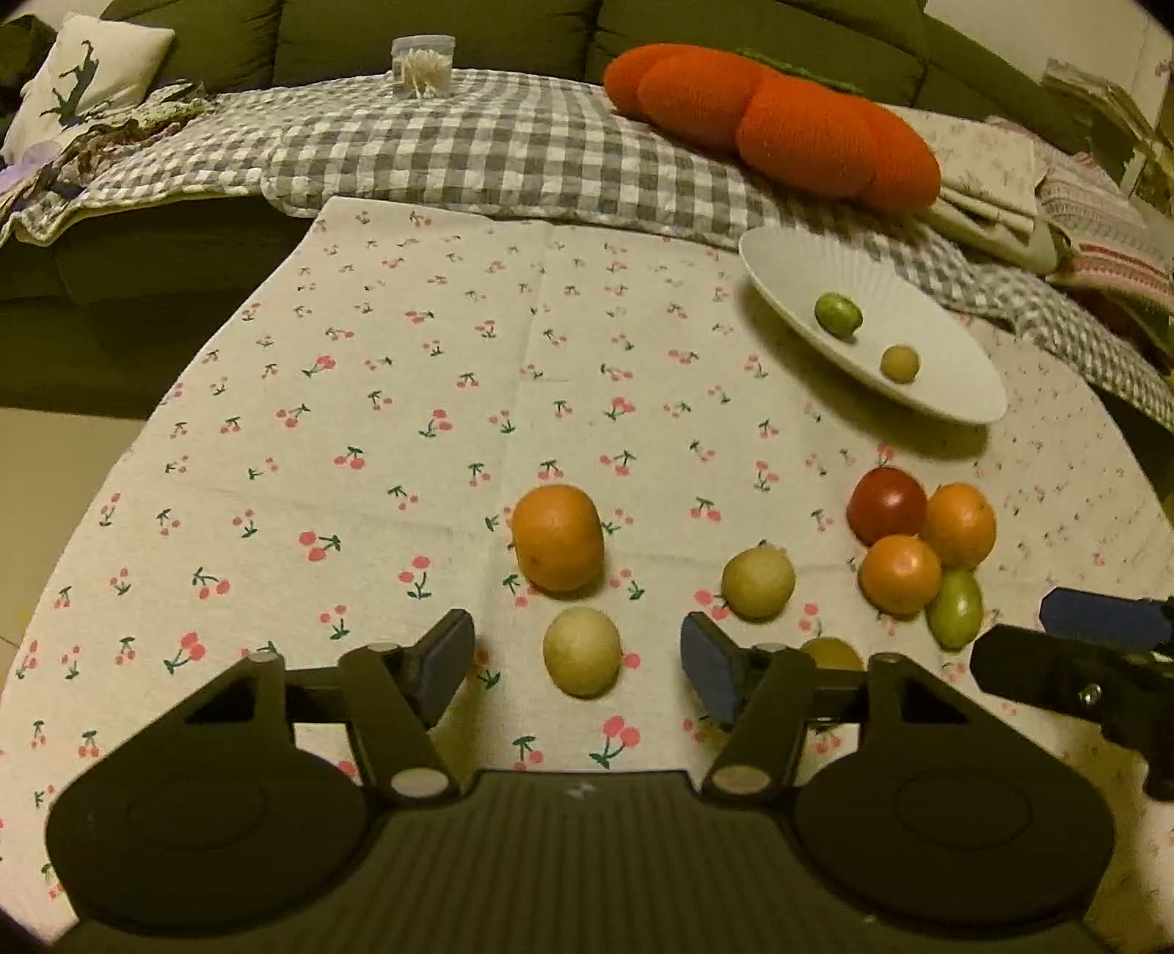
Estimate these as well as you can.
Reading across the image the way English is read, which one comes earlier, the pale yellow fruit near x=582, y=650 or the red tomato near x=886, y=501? the pale yellow fruit
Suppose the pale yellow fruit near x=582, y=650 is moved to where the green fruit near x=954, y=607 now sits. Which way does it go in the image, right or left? right
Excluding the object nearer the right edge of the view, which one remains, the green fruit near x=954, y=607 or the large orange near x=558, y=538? the large orange
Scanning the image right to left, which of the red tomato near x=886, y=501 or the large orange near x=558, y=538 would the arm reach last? the large orange
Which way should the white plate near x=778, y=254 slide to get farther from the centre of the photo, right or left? right
